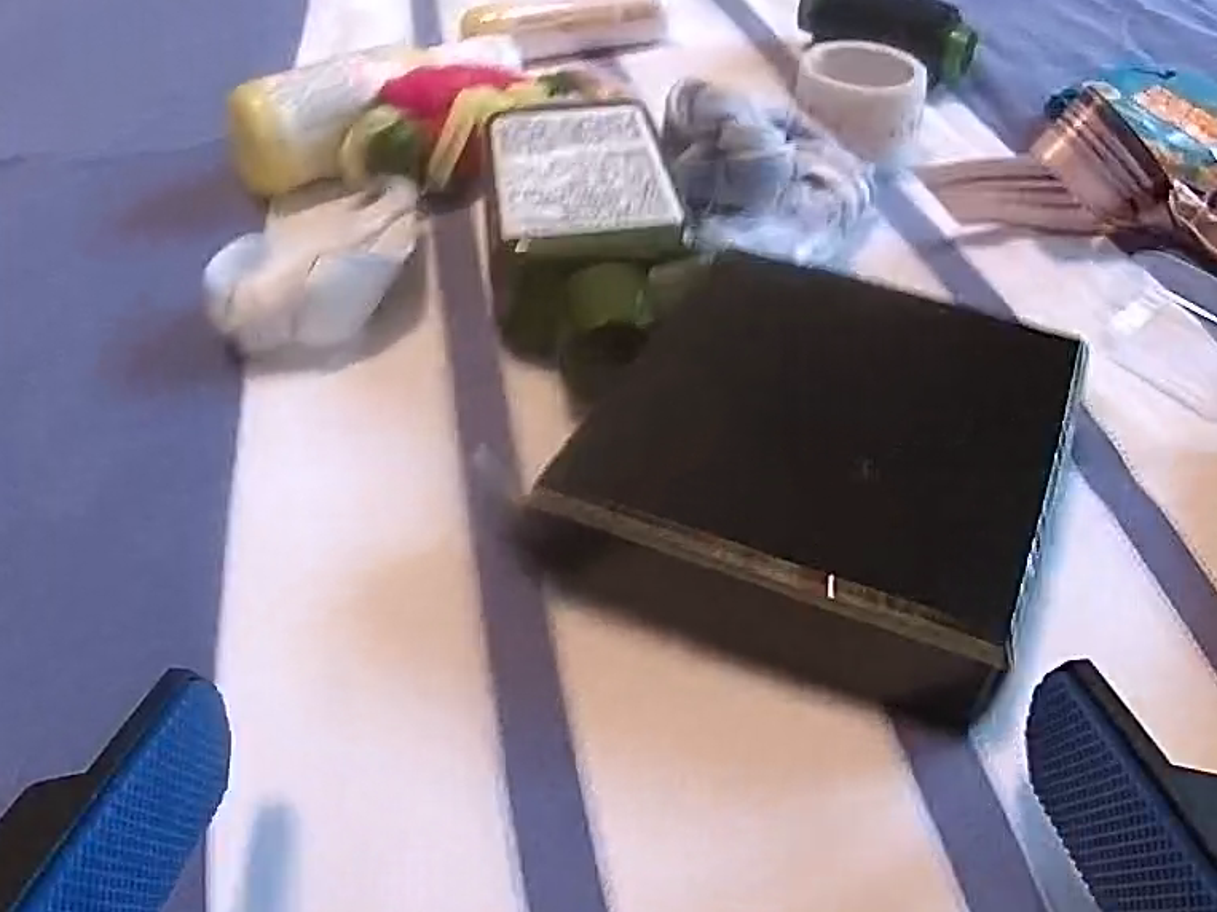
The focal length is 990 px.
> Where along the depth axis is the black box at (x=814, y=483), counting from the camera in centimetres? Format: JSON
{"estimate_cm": 13.6}
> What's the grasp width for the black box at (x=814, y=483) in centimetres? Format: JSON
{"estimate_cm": 6.8}
